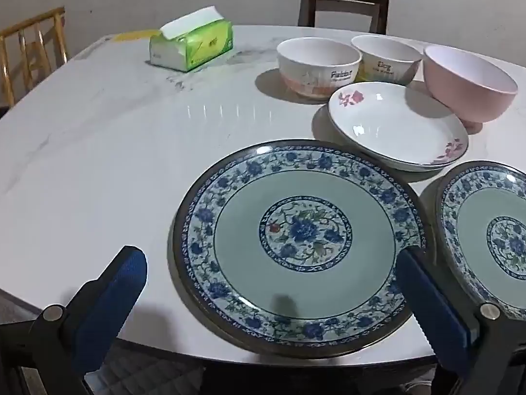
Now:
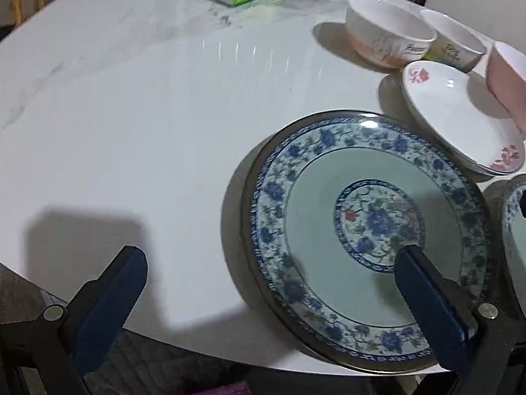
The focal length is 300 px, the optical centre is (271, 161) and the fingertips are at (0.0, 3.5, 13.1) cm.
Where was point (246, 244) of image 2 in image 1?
[177, 255]
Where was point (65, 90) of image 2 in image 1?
[52, 159]
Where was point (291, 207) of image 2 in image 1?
[220, 227]
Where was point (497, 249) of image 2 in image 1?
[434, 236]
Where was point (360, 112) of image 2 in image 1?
[284, 141]
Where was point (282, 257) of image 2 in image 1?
[209, 265]
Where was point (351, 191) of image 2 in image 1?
[276, 208]
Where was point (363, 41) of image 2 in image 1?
[292, 79]
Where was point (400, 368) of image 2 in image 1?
[319, 353]
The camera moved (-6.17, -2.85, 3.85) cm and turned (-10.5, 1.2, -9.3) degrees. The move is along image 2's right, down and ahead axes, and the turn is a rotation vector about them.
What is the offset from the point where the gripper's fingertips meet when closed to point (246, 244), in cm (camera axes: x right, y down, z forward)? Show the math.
In image 1: (177, 255)
Lens distortion: too large to triangulate
Depth by eye ≈ 16.3 cm
Right of the camera = (x - centre x) · depth / focal length = (246 - 271) · 16.3 / 300 = -1.4 cm
Down from the camera = (y - centre y) · depth / focal length = (244 - 161) · 16.3 / 300 = 4.5 cm
From the fingertips = (right, down, depth) - fingertips = (-1.4, 4.5, 16.3) - (0.0, 3.5, 13.1) = (-1.4, 1.0, 3.2) cm
Would closing now pinch that exact spot? no
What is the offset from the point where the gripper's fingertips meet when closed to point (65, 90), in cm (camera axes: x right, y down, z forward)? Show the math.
In image 1: (52, 159)
Lens distortion: too large to triangulate
Depth by eye ≈ 24.6 cm
Right of the camera ≈ -20.9 cm
Down from the camera ≈ -7.2 cm
From the fingertips = (right, down, depth) - fingertips = (-20.9, -7.2, 24.6) - (0.0, 3.5, 13.1) = (-20.9, -10.7, 11.5) cm
Would closing now pinch that exact spot? no
